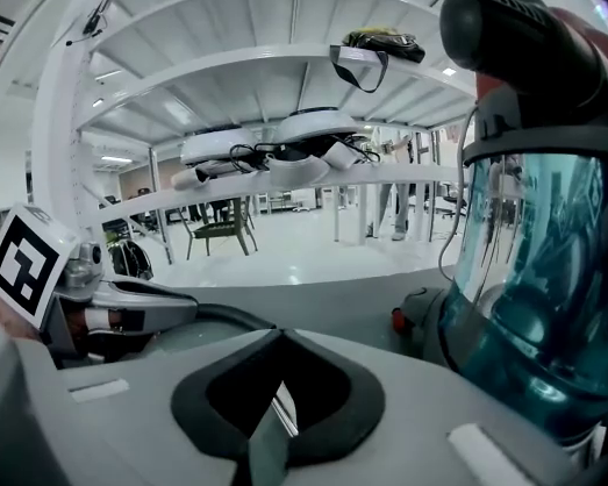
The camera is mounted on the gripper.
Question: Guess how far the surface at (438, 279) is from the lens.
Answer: Roughly 49.0 centimeters.

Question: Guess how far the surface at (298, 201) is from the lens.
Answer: Roughly 499.4 centimeters.

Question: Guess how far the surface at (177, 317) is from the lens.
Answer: Roughly 13.0 centimeters.

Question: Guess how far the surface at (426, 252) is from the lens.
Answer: Roughly 102.2 centimeters.

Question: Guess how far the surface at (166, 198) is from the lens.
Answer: Roughly 42.8 centimeters.

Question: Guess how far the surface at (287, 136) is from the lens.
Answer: Roughly 49.9 centimeters.

